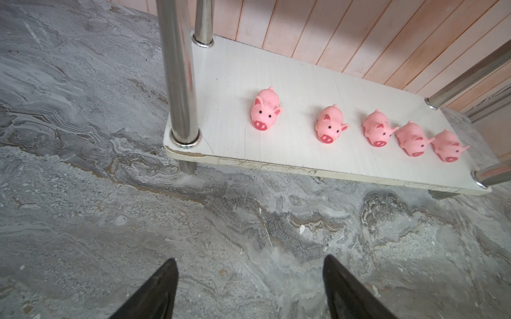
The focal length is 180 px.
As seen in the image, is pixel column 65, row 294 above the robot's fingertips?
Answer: No.
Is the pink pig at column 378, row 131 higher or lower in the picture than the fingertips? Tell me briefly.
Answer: In the picture, the pink pig at column 378, row 131 appears higher than the fingertips.
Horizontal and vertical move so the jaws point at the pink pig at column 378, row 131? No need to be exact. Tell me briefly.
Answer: Just 17cm right and 2cm up.
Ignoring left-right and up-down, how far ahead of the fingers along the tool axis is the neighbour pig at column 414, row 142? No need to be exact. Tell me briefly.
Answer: Something like 18cm.
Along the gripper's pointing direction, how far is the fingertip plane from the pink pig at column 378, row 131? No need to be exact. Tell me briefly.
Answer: Still 17cm.
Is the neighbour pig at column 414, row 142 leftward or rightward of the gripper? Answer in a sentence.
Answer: Pretty sure it's right.
